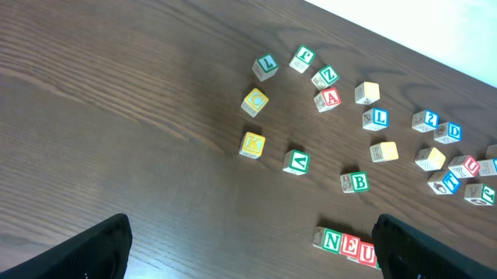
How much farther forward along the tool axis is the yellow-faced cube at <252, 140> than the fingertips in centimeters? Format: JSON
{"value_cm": 26.9}
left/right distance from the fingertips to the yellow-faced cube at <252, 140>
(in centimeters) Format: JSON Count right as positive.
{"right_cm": 0.4}
